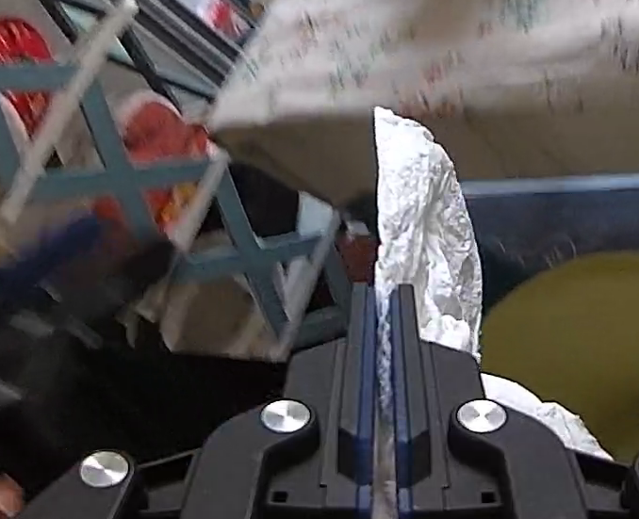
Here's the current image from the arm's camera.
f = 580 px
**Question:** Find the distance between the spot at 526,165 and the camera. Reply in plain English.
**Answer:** I'd estimate 9.4 inches.

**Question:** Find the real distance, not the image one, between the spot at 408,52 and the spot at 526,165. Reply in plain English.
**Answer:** I'd say 2.9 inches.

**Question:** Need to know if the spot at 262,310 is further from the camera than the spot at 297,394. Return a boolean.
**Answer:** true

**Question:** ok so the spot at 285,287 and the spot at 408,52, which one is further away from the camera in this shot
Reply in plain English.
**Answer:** Farther: the spot at 285,287

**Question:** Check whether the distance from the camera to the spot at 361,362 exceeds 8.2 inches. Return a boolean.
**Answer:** false

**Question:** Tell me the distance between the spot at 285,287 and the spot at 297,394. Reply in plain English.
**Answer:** Looks like 22.3 inches.

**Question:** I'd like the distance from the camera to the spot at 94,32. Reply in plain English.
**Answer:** It's 20.6 inches away.

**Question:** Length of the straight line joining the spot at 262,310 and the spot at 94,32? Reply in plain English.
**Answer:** Just about 13.4 inches.

